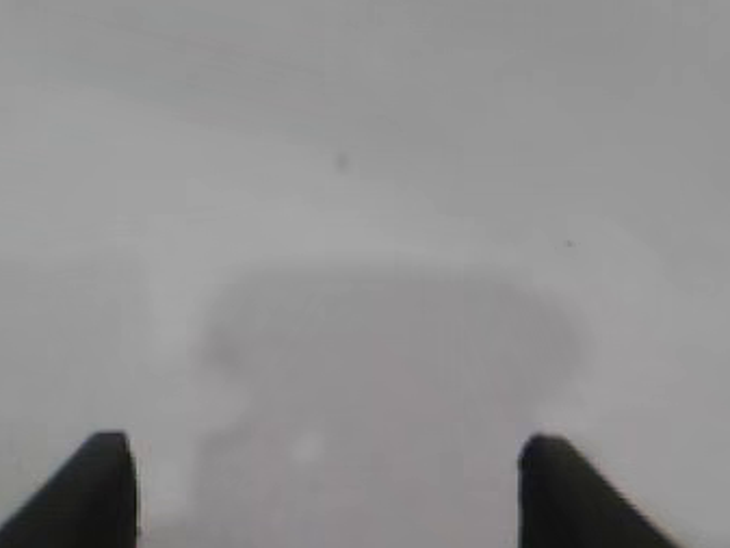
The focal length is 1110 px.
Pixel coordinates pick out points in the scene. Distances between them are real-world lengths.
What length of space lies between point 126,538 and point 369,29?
0.220 m

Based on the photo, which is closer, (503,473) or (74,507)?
(74,507)

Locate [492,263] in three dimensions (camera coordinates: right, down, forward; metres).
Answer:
(0.034, -0.003, 0.296)

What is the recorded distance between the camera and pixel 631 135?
30.3 cm

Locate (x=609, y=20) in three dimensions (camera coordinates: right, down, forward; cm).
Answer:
(6.9, -7.1, 31.2)

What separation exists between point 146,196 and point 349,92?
6.3cm

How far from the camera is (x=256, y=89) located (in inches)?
12.09

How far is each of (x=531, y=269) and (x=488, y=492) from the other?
0.193 feet

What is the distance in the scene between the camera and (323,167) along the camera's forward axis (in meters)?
0.302

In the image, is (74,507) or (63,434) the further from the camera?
(63,434)

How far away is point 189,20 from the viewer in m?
0.311

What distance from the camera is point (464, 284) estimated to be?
0.295 meters

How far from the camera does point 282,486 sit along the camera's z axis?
28.3 cm

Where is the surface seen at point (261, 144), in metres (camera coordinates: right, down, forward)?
(-0.029, -0.036, 0.304)

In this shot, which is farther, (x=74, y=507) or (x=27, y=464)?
(x=27, y=464)

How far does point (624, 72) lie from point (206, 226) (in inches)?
4.83

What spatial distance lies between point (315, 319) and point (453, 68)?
0.081 metres

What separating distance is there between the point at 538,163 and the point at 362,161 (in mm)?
48

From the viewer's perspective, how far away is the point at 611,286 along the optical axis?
0.966 ft

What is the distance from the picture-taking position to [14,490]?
11.18 inches

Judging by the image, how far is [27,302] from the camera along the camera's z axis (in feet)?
0.970
